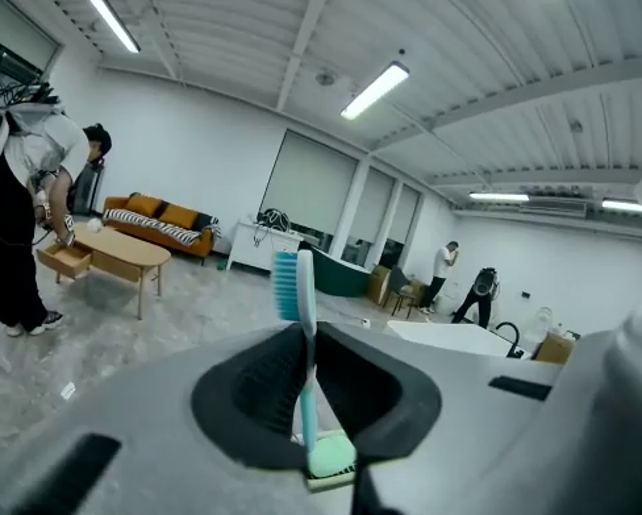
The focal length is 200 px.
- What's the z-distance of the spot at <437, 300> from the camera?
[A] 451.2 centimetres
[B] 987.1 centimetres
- A
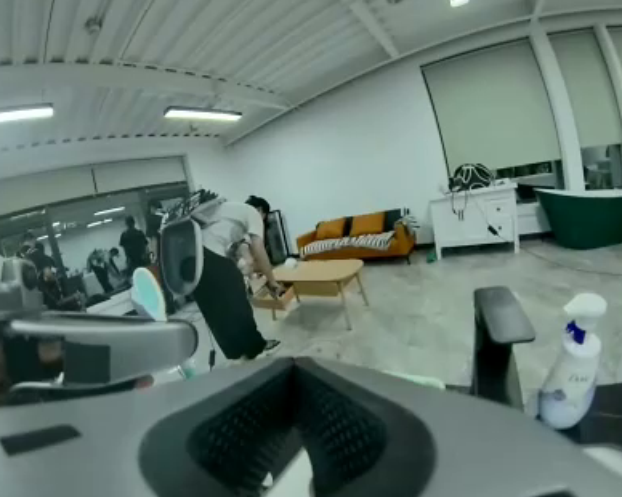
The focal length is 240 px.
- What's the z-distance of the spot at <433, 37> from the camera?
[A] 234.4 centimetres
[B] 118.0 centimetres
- A
